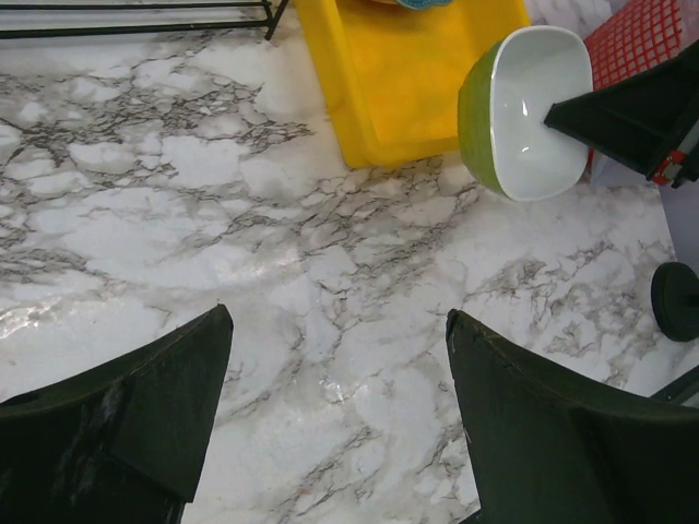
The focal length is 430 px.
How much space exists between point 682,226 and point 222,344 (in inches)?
29.73

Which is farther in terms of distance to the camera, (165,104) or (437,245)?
(437,245)

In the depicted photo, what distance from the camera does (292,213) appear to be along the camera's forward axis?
357 mm

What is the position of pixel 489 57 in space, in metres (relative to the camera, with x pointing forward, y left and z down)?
(0.241, -0.078, -0.119)

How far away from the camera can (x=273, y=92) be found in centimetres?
36.3

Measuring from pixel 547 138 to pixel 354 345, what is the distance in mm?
221

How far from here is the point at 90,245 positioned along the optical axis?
0.285m

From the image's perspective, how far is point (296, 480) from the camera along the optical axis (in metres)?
0.329

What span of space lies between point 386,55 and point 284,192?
0.615 ft

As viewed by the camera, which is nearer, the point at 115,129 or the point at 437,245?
the point at 115,129

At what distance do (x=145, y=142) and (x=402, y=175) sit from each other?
8.89 inches

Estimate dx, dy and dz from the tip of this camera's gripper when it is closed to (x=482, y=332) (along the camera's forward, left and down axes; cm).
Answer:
(-3.3, -4.2, -0.1)

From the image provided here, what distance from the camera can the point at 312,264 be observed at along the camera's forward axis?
35.9 centimetres

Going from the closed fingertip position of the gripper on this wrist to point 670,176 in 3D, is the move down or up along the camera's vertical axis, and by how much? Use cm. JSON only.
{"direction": "up", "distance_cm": 7.1}

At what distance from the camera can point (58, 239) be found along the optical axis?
10.90 inches

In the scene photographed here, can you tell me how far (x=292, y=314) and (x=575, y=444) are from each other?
11.54 inches

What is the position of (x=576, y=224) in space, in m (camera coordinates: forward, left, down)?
(0.535, -0.281, -0.054)

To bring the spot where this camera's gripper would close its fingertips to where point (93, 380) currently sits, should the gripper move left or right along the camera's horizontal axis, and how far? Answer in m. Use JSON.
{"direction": "left", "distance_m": 0.047}

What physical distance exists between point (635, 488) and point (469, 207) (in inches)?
16.38

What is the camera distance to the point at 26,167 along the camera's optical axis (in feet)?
0.899

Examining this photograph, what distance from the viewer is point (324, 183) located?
0.375m

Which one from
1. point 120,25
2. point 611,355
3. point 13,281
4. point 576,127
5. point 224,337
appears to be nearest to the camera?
point 224,337

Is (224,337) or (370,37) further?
(370,37)

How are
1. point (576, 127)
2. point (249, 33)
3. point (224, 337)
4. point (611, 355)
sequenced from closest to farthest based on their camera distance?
point (224, 337) < point (576, 127) < point (249, 33) < point (611, 355)

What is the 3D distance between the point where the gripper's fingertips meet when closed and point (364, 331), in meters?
0.228

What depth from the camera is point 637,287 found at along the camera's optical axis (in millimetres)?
580

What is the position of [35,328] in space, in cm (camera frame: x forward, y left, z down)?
(26.5, 19.9, 3.8)
